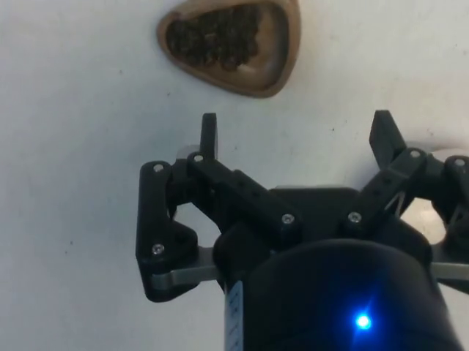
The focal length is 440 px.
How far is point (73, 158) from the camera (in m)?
0.38
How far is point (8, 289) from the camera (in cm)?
48.3
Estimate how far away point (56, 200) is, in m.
0.41
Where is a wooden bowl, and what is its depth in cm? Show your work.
Pixel: (259, 78)
Endpoints: (162, 48), (298, 48)
Size in the image = 298 - 162 = 136 px
Real size ~ 9.3 cm
Distance from the camera = focal length * real size / size in the image = 440 * 9.3 / 136 = 30.1 cm
